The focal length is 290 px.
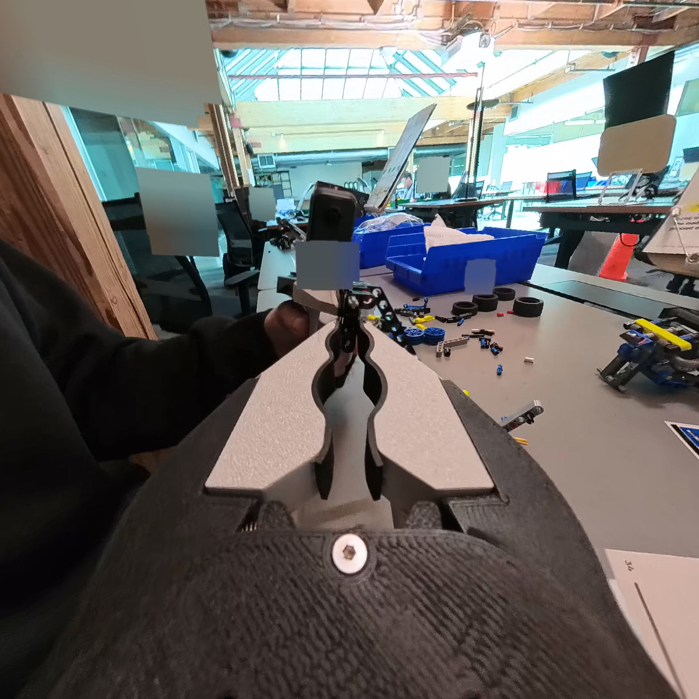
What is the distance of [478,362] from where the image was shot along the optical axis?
0.38 meters

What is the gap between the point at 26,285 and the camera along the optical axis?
245mm

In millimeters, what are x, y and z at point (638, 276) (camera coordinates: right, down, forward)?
(2581, -653, 2624)

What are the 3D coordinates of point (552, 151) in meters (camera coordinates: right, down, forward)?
(3.420, -3.322, 4.932)

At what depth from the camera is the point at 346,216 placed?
281mm

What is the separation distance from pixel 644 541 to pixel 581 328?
343mm

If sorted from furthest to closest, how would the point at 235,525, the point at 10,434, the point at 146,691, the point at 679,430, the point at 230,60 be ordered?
the point at 230,60 → the point at 679,430 → the point at 10,434 → the point at 235,525 → the point at 146,691

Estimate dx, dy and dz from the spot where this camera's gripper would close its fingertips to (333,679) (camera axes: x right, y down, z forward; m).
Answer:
(-0.002, 0.057, -0.115)

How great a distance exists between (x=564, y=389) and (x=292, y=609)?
363 mm

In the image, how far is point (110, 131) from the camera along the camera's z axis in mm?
4051

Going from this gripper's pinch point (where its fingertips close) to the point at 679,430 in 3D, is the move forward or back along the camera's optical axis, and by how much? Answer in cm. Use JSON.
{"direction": "forward", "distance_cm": 10.1}

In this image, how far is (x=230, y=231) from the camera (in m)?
3.13

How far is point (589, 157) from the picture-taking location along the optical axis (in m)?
4.50

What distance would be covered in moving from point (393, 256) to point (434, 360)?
460mm

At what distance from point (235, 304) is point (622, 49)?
7.59m

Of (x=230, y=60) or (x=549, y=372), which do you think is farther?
(x=230, y=60)

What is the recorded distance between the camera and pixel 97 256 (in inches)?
25.75

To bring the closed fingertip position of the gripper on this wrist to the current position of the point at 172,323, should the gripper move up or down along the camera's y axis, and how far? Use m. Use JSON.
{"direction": "up", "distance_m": 0.106}

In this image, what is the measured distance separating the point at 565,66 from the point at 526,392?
24.961ft

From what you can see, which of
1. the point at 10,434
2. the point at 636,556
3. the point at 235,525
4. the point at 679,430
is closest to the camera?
the point at 235,525

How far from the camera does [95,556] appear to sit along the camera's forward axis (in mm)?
185

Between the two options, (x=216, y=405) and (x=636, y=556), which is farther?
(x=216, y=405)

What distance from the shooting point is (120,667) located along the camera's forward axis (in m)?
0.04

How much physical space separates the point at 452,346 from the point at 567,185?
4.66 metres

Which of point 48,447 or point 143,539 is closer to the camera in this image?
point 143,539

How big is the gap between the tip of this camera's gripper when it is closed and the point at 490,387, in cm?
24.2

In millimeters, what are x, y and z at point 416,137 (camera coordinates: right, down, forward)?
(281, -888, 1226)
